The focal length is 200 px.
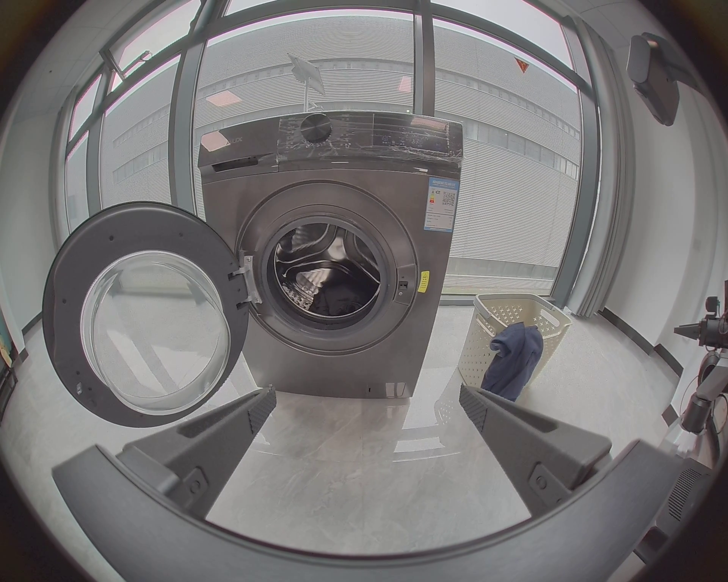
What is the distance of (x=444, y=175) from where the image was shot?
0.348m

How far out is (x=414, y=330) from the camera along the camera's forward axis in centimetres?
51.9

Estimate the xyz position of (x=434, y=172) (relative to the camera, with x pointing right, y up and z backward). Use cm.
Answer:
(14.4, 23.6, -34.7)

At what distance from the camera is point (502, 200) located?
1.075 meters

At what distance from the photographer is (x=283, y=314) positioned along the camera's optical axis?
1.667ft

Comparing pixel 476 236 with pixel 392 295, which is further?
pixel 476 236

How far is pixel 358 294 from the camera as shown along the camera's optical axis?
0.605 meters

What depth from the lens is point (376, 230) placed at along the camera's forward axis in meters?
0.413

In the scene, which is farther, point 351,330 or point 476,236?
point 476,236

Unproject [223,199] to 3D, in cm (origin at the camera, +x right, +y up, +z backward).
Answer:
(-31.9, 20.9, -36.9)

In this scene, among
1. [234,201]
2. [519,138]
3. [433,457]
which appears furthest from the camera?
[519,138]

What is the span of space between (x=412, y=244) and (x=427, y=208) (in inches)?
3.34

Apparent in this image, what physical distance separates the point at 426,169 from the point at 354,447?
2.494ft

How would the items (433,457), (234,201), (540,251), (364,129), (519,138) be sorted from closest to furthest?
1. (364,129)
2. (234,201)
3. (433,457)
4. (519,138)
5. (540,251)

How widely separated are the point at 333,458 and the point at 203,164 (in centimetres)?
84.7

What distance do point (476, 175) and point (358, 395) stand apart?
1354 mm

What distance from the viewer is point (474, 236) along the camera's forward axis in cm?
118.9

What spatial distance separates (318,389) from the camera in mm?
639

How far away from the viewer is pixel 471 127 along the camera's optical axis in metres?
0.874

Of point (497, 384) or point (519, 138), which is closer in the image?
point (497, 384)

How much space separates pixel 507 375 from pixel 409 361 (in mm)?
311

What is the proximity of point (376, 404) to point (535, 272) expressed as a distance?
164.9 centimetres

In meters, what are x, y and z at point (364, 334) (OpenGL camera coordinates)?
(0.004, -0.123, -0.531)
